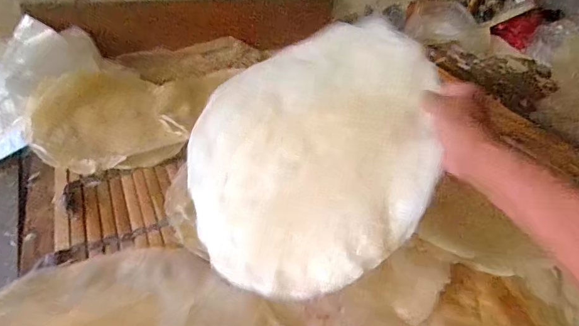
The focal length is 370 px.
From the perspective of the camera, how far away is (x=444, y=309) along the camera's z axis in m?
0.49

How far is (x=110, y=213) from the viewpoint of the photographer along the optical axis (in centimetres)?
64.6

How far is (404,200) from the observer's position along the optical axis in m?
0.37

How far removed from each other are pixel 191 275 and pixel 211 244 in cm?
10.2

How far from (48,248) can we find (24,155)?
34.3 cm

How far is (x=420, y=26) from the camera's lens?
1454 millimetres

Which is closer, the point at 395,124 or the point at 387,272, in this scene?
the point at 395,124

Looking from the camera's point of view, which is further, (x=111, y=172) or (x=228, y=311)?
(x=111, y=172)

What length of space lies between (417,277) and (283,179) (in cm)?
23.9

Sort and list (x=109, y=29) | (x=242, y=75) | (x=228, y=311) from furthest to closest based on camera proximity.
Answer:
(x=109, y=29), (x=242, y=75), (x=228, y=311)

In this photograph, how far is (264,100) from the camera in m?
0.51

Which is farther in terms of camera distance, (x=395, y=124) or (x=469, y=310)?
(x=469, y=310)

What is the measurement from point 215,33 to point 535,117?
103.1 cm

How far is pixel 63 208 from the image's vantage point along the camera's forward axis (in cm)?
65.0

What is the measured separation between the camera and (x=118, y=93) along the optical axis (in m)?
0.92

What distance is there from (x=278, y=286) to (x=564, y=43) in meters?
1.60

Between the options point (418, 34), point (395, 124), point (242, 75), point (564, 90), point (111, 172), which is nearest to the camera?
point (395, 124)

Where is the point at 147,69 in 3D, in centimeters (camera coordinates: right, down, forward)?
(-40.1, -26.4, 104.4)

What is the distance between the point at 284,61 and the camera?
52.3 cm

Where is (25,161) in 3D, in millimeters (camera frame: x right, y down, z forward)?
(-571, -3, 799)

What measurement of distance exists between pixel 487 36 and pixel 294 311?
1447 millimetres

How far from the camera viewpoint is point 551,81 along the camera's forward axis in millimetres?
1354

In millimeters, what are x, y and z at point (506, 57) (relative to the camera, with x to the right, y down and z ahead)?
(871, -424, 1510)
